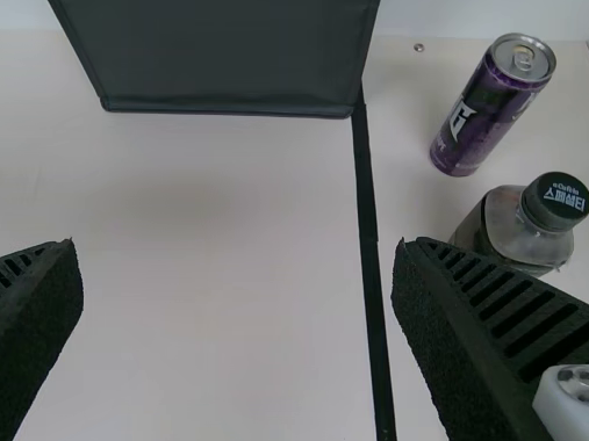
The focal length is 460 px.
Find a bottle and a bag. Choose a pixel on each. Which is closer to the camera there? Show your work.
Bottle: at (521, 225), depth ≈ 32.6 cm
Bag: at (198, 28), depth ≈ 41.9 cm
Comparison: 32.6 < 41.9
Closer: bottle
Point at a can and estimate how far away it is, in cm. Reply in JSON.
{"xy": [516, 69], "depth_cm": 37.6}
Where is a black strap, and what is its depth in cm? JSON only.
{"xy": [360, 141], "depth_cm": 52.2}
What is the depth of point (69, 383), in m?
0.406
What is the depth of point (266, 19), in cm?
40.6
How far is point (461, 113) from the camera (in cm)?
43.4
